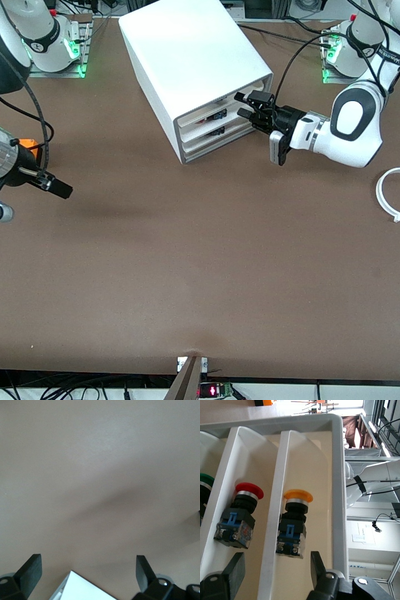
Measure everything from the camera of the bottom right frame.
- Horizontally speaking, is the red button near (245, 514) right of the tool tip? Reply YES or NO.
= NO
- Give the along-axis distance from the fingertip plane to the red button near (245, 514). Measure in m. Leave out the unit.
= 0.037
